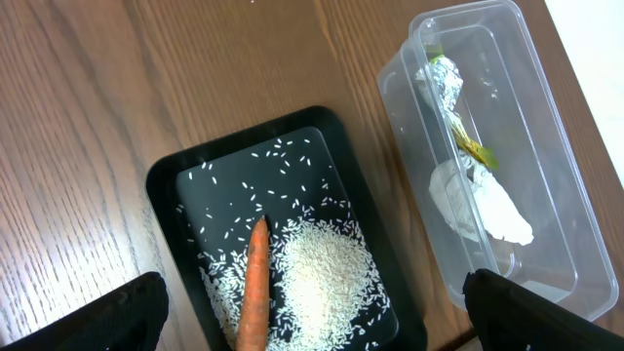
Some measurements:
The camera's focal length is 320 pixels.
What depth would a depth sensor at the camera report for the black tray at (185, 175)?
30.4cm
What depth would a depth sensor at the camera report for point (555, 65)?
44.6cm
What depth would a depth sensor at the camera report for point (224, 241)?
30.5cm
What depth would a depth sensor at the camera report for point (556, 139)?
31.4cm
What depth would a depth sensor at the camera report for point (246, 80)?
32.7cm
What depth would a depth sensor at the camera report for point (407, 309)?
32.9cm
